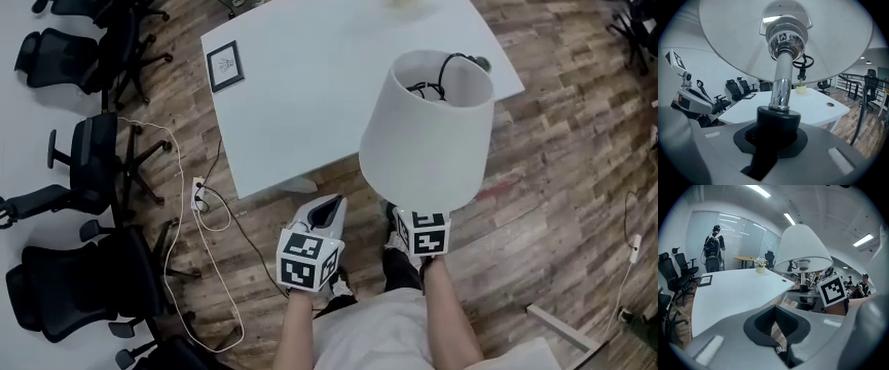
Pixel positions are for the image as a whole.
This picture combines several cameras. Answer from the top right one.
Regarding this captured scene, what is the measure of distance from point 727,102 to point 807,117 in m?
1.55

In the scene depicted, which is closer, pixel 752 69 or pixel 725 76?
pixel 752 69

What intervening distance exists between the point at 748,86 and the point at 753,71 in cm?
250.5

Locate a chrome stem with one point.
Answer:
[780,87]

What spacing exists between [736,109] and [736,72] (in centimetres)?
244.5

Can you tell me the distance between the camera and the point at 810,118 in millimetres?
214

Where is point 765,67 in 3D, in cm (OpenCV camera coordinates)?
(-2.3, -6.3, 13.8)

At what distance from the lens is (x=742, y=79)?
2459mm

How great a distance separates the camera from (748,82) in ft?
9.17

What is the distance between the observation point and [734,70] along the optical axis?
6.457 ft

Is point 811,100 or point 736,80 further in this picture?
point 736,80

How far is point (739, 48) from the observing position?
10.1 centimetres

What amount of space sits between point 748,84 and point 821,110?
3.07 m

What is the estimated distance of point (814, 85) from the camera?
229.5cm

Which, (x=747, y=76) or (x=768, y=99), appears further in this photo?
(x=747, y=76)

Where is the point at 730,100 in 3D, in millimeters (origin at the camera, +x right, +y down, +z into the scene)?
(-1611, 341, 1720)

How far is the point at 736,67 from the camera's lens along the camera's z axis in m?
0.11

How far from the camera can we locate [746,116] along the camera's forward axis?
28.5cm
